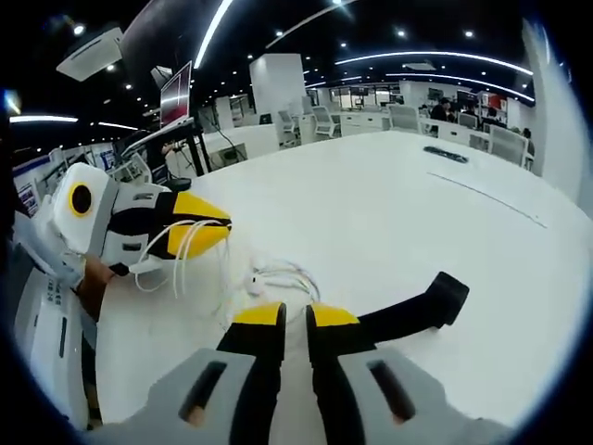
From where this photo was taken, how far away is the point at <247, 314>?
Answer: The z-distance from the camera to the point at <247, 314> is 93 mm.
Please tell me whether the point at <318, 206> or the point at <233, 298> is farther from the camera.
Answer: Of the pair the point at <318, 206> and the point at <233, 298>, the one farther out is the point at <318, 206>.
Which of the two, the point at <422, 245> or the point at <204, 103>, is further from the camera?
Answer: In this photo, of the point at <422, 245> and the point at <204, 103>, the more distant one is the point at <204, 103>.
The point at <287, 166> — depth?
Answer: The point at <287, 166> lies at roughly 451 mm from the camera.
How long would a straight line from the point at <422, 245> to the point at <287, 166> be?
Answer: The point at <422, 245> and the point at <287, 166> are 354 mm apart.
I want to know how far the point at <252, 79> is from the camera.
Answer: From the look of it, the point at <252, 79> is 4194 mm from the camera.
